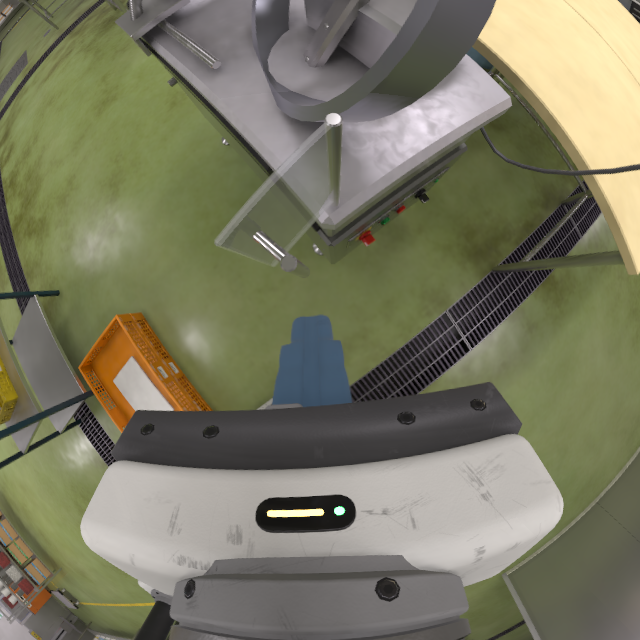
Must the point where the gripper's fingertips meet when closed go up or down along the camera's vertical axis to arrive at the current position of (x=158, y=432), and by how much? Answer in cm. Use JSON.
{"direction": "down", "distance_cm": 2.5}

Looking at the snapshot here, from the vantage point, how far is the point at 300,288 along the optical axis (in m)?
1.265

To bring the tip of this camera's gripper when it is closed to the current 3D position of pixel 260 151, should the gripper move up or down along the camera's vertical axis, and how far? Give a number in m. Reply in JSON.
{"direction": "up", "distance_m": 0.241}

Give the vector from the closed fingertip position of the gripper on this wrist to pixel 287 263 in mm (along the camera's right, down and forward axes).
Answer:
(-18, -45, 30)

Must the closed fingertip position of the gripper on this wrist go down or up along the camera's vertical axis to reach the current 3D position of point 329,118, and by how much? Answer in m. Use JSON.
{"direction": "up", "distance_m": 0.134}

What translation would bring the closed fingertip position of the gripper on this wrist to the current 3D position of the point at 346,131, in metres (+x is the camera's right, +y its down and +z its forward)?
(0.040, -0.261, 0.173)

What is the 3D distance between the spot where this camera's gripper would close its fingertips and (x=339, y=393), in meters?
0.069

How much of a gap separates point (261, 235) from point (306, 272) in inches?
2.77

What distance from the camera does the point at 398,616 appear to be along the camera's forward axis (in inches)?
0.95

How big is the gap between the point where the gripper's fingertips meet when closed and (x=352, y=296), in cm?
110.8

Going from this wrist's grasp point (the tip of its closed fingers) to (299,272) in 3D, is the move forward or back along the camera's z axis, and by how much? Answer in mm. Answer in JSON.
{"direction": "forward", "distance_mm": 60}

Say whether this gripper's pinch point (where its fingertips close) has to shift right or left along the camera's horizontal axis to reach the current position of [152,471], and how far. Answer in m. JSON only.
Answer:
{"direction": "left", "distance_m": 0.036}

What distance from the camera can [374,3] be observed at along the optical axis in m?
0.205

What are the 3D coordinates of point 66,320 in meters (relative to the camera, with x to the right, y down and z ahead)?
(-1.605, 0.003, 1.359)

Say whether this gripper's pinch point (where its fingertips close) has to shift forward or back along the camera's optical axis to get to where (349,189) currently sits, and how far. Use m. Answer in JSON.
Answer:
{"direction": "forward", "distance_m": 0.182}

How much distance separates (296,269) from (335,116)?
0.109 meters

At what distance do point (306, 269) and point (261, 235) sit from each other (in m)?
0.066

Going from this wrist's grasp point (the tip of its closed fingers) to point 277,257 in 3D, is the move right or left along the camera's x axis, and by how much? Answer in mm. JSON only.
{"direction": "left", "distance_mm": 26}

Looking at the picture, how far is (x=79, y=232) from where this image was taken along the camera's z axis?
4.258 ft

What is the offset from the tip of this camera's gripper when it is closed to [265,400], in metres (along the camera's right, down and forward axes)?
(-0.253, 0.373, 1.163)
